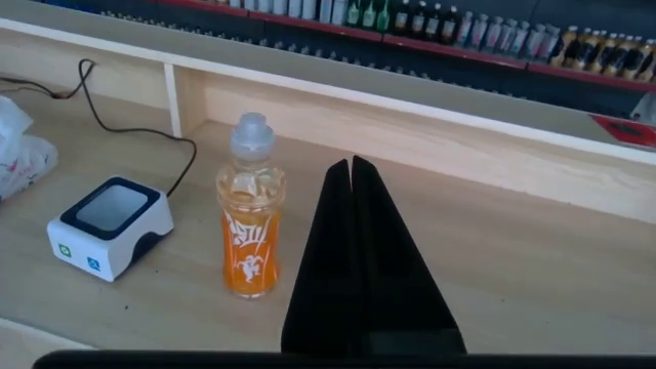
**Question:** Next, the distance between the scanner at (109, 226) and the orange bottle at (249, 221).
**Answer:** ~19.3 centimeters

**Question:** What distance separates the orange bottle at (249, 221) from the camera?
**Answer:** Approximately 31.9 centimeters.

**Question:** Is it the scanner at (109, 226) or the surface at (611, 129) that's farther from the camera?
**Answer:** Farther: the surface at (611, 129)

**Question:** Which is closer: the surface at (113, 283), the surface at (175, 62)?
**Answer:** The surface at (113, 283), I think.

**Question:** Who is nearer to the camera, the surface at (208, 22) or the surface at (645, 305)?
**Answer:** Going with the surface at (645, 305).

